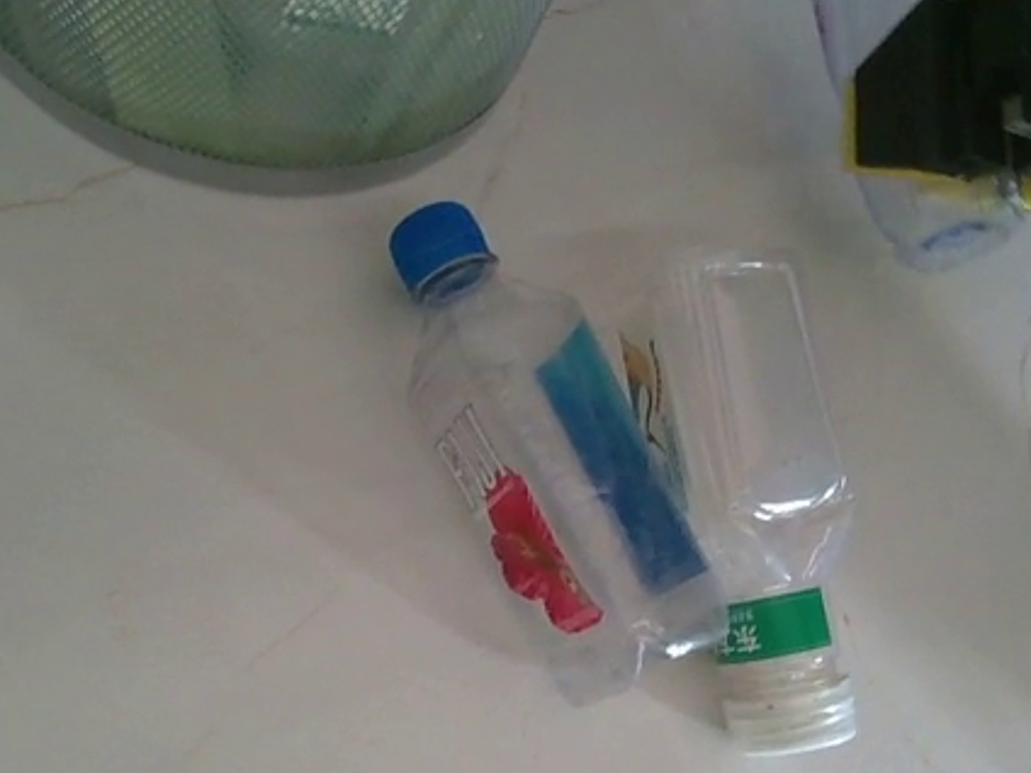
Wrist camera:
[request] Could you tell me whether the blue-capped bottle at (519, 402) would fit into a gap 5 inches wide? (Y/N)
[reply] Y
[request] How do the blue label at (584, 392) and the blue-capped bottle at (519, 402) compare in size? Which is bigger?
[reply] blue-capped bottle
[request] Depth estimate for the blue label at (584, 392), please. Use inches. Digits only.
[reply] 11.4
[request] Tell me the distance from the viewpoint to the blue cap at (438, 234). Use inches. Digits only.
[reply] 12.0
